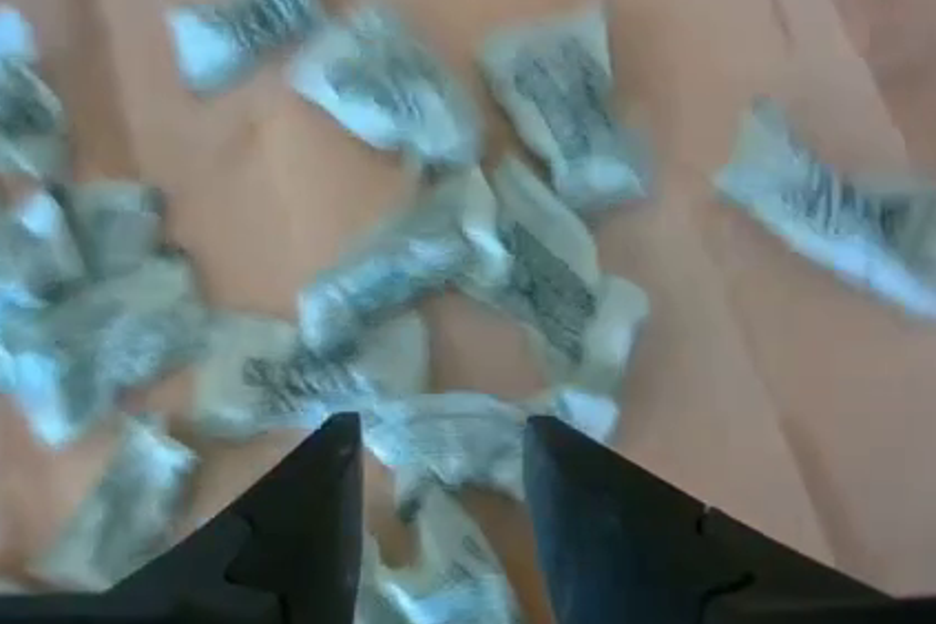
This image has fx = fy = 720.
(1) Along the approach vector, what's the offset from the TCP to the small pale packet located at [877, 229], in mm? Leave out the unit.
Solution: 47
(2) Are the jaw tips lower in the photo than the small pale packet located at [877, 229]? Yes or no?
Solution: yes
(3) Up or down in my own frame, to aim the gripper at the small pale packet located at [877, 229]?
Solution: up
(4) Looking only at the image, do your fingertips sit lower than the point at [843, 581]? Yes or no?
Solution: no
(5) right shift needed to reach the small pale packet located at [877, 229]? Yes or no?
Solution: yes
